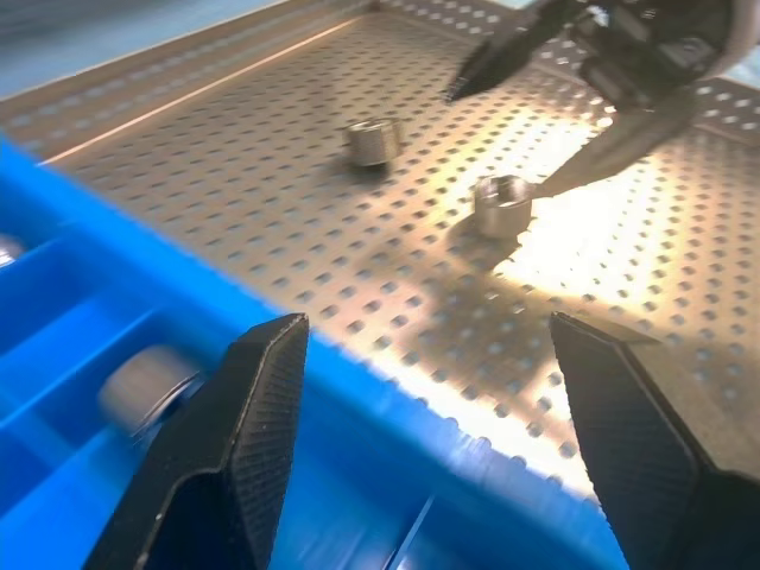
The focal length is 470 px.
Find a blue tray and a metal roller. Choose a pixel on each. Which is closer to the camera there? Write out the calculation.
Blue tray: pixel (418, 501), depth ≈ 13.7 cm
Metal roller: pixel (375, 139), depth ≈ 27.9 cm
Comparison: 13.7 < 27.9
Answer: blue tray
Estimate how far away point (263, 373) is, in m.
0.074
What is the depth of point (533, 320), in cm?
23.3
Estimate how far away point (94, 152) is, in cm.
28.2
